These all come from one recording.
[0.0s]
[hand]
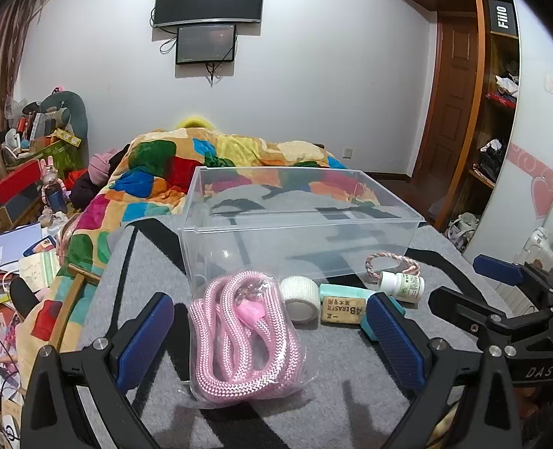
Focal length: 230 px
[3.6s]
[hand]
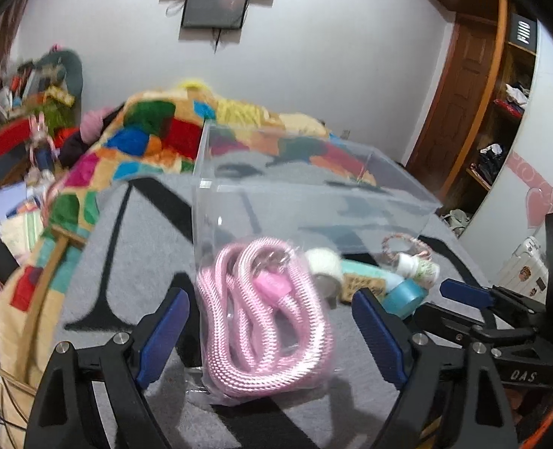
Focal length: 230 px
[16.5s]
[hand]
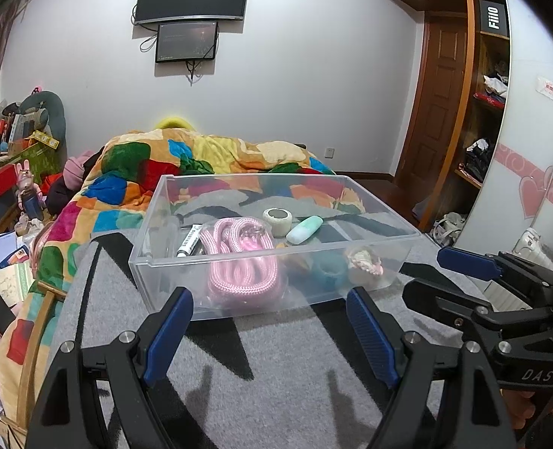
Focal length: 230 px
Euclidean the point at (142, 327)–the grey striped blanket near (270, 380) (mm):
112
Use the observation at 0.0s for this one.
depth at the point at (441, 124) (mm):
1646
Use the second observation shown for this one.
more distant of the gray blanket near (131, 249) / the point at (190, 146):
point at (190, 146)
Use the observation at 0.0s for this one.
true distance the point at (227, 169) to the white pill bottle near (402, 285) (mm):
261
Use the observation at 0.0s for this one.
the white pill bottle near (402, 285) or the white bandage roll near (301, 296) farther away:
white pill bottle
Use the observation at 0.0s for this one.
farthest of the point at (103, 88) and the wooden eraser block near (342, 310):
point at (103, 88)
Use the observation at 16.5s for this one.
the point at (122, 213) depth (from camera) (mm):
482
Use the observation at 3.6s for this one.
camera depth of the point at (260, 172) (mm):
321
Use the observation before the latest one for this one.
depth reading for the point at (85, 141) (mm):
620
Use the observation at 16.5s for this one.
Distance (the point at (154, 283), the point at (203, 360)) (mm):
69
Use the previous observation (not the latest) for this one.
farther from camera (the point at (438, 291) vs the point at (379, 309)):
point at (438, 291)
